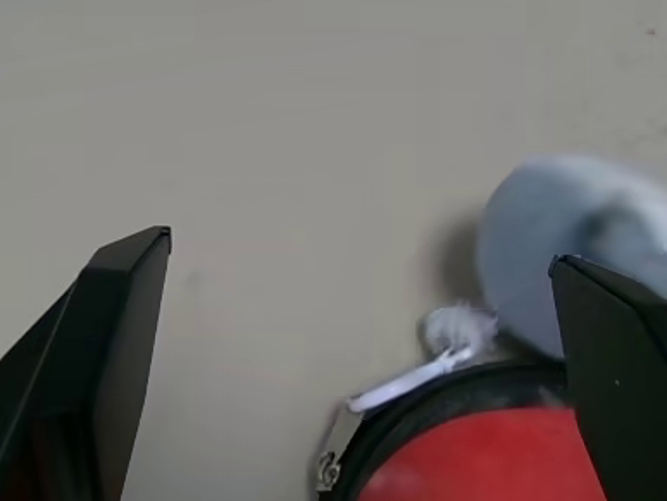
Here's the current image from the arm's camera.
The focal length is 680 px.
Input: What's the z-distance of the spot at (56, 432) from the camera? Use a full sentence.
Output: The range from the camera to the spot at (56, 432) is 3.0 inches.
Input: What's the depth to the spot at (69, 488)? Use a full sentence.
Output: The camera is separated from the spot at (69, 488) by 3.2 inches.
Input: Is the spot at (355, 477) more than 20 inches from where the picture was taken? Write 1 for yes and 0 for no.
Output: 0
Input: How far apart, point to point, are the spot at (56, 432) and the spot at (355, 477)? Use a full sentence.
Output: The direct distance between the spot at (56, 432) and the spot at (355, 477) works out to 6.3 inches.
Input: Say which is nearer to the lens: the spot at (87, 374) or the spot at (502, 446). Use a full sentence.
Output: From the camera's viewpoint, the closer of the spot at (87, 374) and the spot at (502, 446) is the spot at (87, 374).
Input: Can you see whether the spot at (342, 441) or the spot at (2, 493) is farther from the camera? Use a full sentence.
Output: Between the spot at (342, 441) and the spot at (2, 493), the greater distance from the camera belongs to the spot at (342, 441).
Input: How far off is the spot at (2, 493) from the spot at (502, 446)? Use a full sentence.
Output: The segment joining the spot at (502, 446) and the spot at (2, 493) has a length of 7.4 inches.
